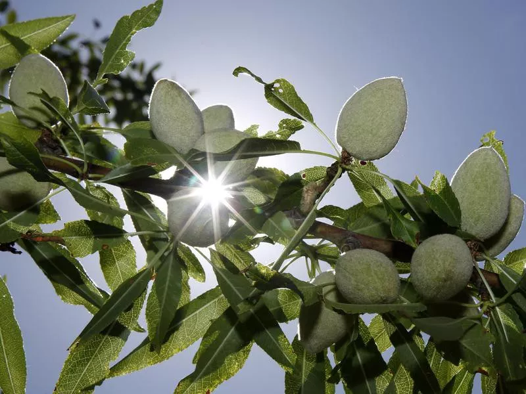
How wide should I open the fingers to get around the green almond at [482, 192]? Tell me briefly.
Close to 0.9 inches.
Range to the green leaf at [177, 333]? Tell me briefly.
Roughly 13.9 inches from the viewpoint.
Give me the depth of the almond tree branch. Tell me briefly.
13.0 inches from the camera.
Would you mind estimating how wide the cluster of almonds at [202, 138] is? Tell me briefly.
Just about 1.7 inches.
